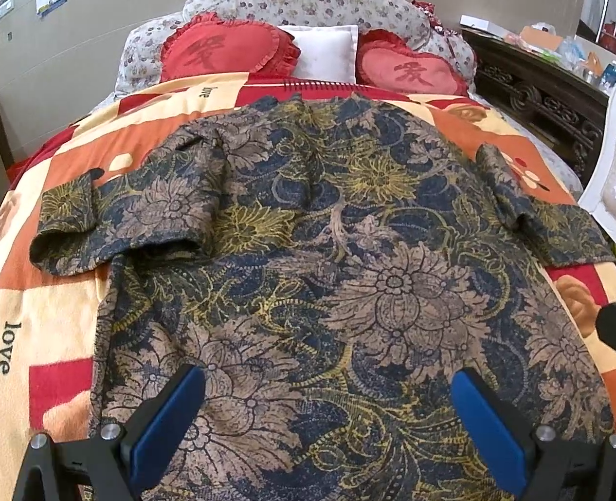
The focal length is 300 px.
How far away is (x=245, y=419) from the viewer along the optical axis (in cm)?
16.3

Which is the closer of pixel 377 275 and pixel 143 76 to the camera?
pixel 377 275

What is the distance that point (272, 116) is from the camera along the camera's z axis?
1.169 feet

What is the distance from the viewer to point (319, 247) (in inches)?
10.53

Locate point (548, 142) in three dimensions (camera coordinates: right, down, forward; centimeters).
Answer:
(96.6, -48.0, 87.0)

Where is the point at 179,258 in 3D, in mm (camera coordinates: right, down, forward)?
(-116, 5, 251)

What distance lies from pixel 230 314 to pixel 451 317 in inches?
6.85

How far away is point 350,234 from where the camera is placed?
0.909ft

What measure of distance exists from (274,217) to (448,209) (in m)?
0.193

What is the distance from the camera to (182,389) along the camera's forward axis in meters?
0.086

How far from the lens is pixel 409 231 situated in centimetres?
28.2

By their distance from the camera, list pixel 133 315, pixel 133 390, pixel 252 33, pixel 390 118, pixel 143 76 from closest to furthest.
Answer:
pixel 133 390, pixel 133 315, pixel 390 118, pixel 252 33, pixel 143 76

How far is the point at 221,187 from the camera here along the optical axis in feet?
1.013

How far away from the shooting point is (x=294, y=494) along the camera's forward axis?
12.9cm

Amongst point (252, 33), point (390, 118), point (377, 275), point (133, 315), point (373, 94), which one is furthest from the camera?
point (252, 33)

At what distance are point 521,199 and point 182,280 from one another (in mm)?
365

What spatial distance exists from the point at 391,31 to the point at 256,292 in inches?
42.36

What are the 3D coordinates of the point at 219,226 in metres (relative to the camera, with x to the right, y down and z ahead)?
(-0.086, -0.024, 0.283)

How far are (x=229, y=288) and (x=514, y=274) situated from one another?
0.274 m

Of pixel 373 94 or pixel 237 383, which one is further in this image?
pixel 373 94

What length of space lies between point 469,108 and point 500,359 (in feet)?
1.979

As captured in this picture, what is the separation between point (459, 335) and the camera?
204mm

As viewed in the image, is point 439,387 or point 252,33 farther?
point 252,33
